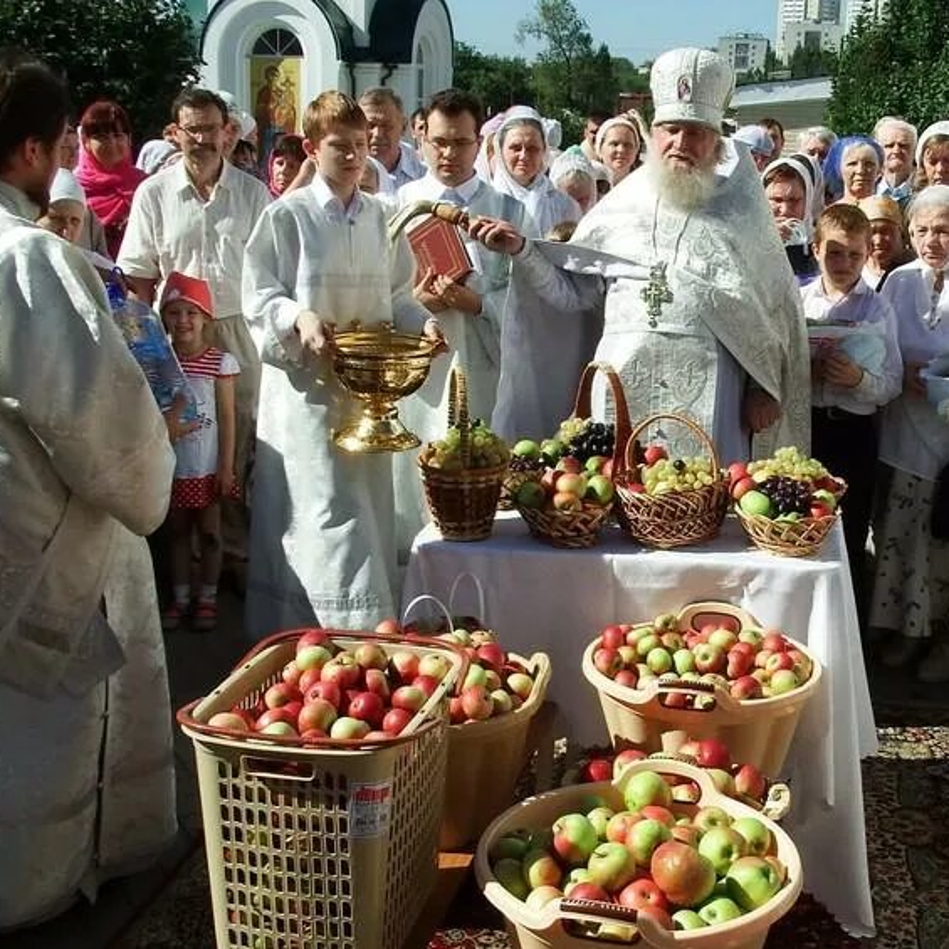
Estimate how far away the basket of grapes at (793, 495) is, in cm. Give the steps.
Opposite edges: (728, 490), (845, 490)
True size ≈ 31.6 cm
Apparent size = 845 − 728 = 117 px
Focal length ≈ 1290 px
Depth = focal length × true size ÷ apparent size = 1290 × 31.6 ÷ 117 = 348.4 cm
